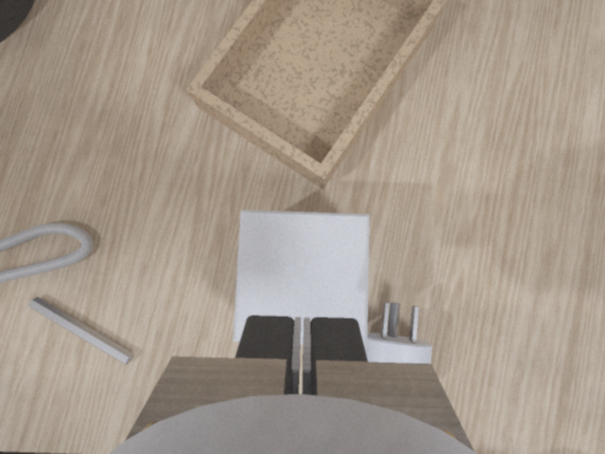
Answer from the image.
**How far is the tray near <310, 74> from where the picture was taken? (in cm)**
The camera is 20.7 centimeters from the tray near <310, 74>.

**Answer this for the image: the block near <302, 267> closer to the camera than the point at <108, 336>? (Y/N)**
Y

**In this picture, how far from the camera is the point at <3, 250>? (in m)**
0.199 meters or so.

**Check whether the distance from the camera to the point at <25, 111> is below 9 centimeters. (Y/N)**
N

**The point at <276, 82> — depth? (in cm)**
The camera is 20.7 centimeters from the point at <276, 82>.

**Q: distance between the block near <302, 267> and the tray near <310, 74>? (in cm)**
roughly 11.2 centimeters

